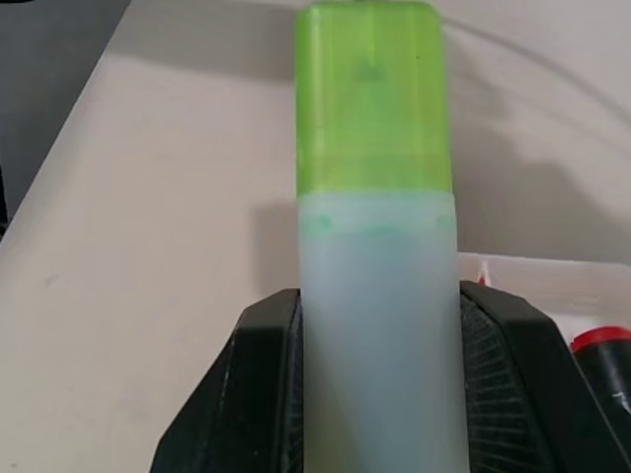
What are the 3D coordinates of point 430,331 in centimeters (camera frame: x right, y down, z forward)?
(1.6, 1.4, 8.4)

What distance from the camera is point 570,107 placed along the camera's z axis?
0.712 ft

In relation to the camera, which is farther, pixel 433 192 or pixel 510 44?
pixel 510 44

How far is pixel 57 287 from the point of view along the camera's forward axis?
15.8 centimetres

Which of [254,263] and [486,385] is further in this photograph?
[254,263]

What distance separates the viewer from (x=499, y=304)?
0.083m

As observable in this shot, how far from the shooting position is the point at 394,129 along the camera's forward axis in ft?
0.305

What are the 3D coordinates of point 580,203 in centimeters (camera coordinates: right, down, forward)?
(8.3, -1.0, 18.4)

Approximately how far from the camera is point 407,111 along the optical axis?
94 mm

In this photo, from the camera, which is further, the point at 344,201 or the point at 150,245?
the point at 150,245

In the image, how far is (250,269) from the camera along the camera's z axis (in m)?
0.164

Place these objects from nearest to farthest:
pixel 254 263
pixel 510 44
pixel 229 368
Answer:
pixel 229 368 → pixel 254 263 → pixel 510 44

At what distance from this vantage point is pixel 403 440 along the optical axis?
8.0 cm

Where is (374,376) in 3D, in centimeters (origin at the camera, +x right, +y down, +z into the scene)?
(0.8, 1.9, 8.1)

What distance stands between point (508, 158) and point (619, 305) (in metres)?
0.065

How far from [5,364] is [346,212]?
101 mm

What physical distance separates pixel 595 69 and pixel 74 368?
21.4 centimetres

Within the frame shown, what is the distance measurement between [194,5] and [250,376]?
23.6 cm

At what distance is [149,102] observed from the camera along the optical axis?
0.218 meters

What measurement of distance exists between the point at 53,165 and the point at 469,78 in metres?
0.152

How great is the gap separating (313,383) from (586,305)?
0.339 ft

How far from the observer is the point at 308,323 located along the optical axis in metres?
0.087

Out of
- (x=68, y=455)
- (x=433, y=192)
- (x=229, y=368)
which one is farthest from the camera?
(x=68, y=455)
